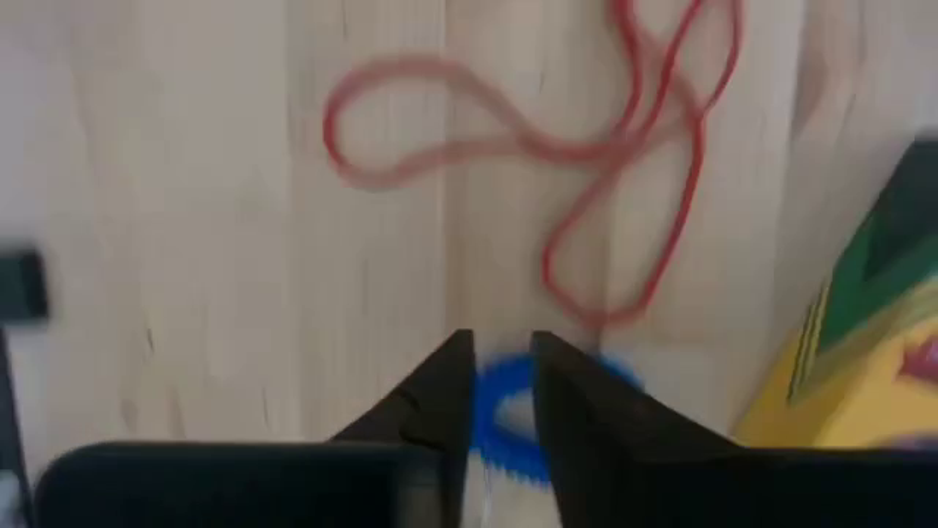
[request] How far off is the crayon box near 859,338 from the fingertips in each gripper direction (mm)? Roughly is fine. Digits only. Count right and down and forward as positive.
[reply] (81, -2, 1)
